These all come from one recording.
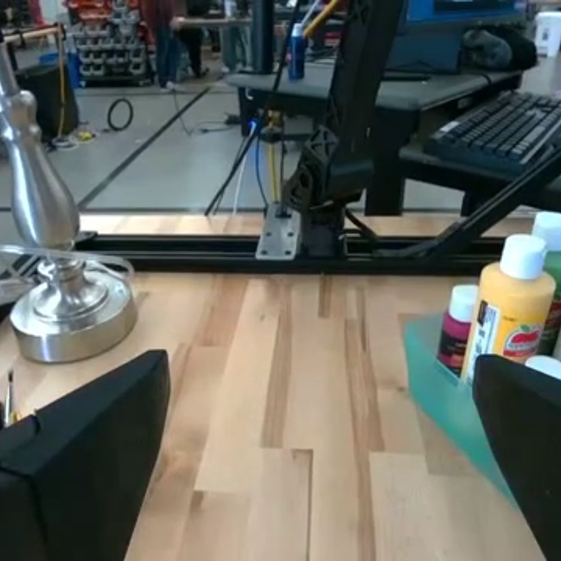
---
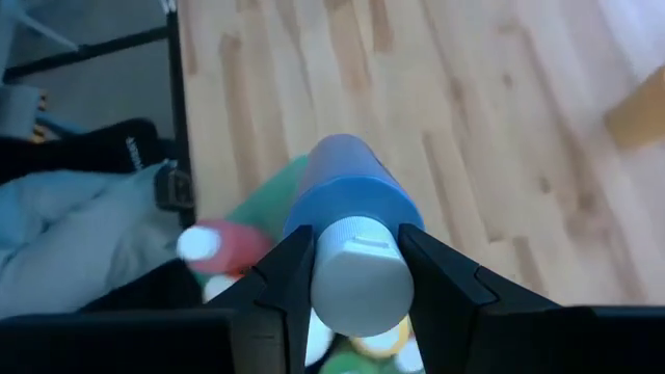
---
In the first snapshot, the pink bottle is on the right.
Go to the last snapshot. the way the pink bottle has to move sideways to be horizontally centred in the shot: right.
